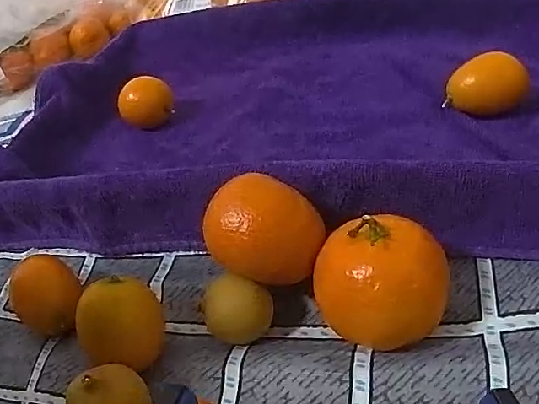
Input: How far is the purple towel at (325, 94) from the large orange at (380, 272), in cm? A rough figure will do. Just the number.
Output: 17
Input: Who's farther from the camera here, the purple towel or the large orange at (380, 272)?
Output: purple towel
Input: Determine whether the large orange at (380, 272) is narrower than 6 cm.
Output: yes
